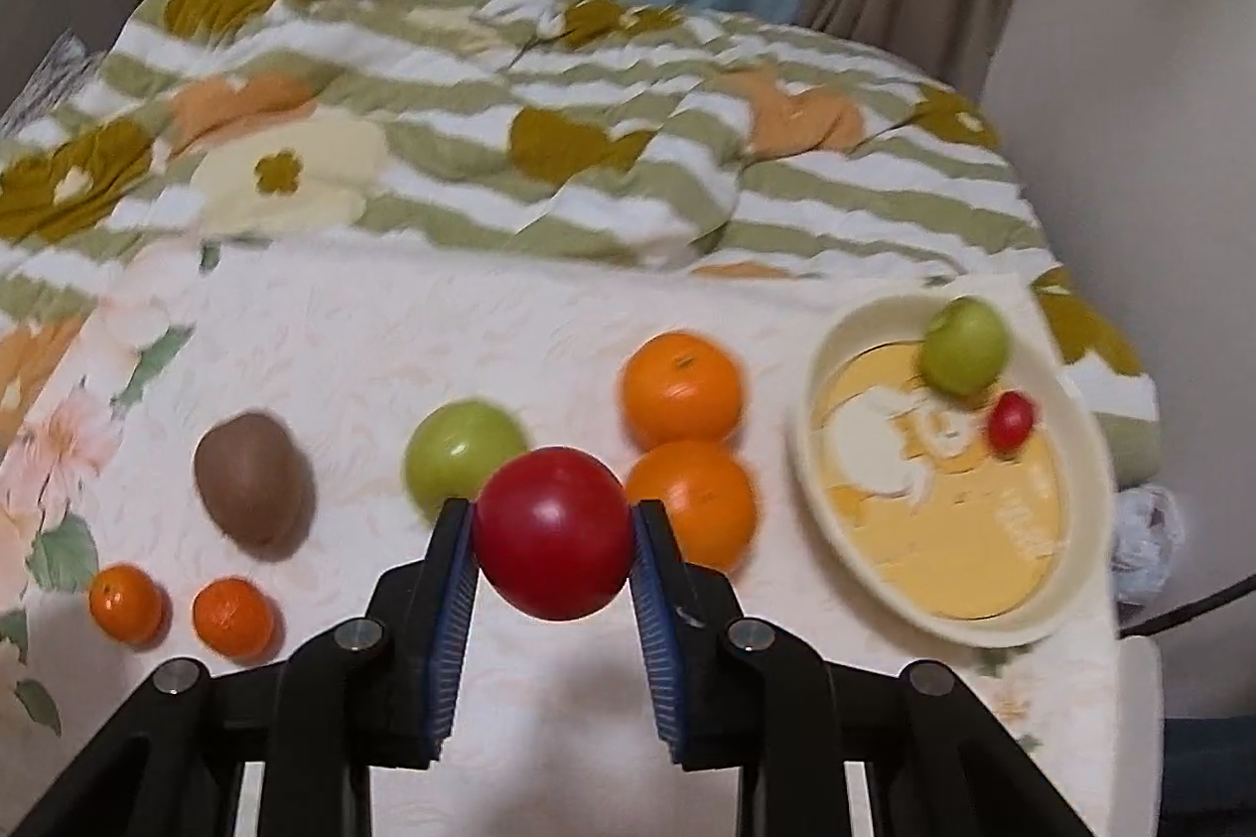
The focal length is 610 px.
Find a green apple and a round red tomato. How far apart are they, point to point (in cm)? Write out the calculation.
Green apple: at (461, 443), depth ≈ 23.3 cm
Round red tomato: at (549, 532), depth ≈ 10.3 cm
Gap across the image ≈ 3.4 cm
Depth gap = 23.3 - 10.3 = 13.0 cm
Distance = √(gap across the image² + depth gap²) = √(3.4² + 13.0²) = 13.4 cm
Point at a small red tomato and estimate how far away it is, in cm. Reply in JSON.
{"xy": [1013, 416], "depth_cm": 25.3}
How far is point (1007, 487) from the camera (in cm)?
25.2
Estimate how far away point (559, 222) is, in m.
0.580
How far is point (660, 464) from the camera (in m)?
0.231
